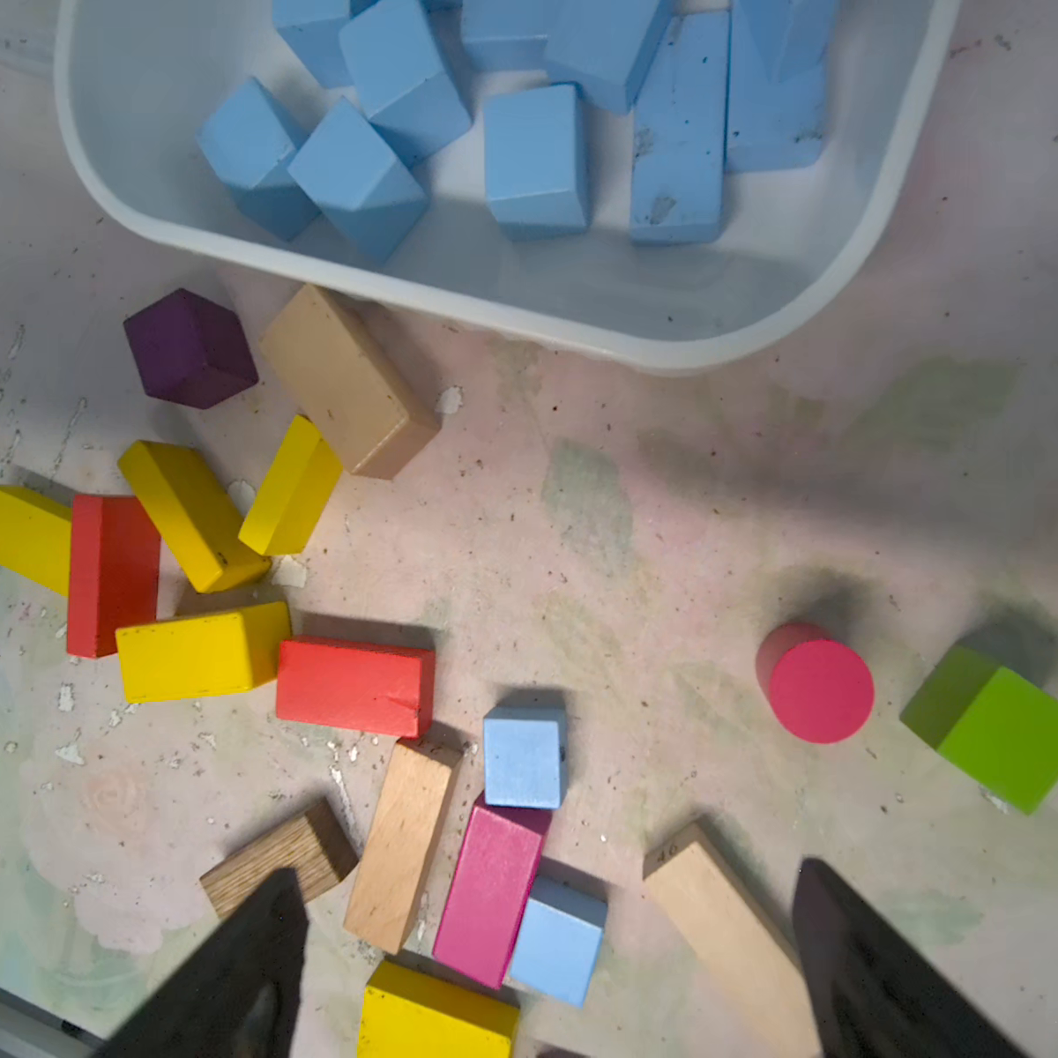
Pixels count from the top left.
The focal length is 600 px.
Operator: Should the red block at (346, 685) be slid right or left to be centred horizontally, assuming the camera doesn't move?
Robot: right
Operator: How do I get the red block at (346, 685) to the location of the blue cube at (406, 85)? Answer in camera directions: left/right, up/down, forward/back. (in inches)
Robot: right 1.2; up 7.5; back 1.3
Operator: Is the red block at (346, 685) narrow enough to go between the gripper's fingers at their full opening of 0.5 inches?
Robot: No.
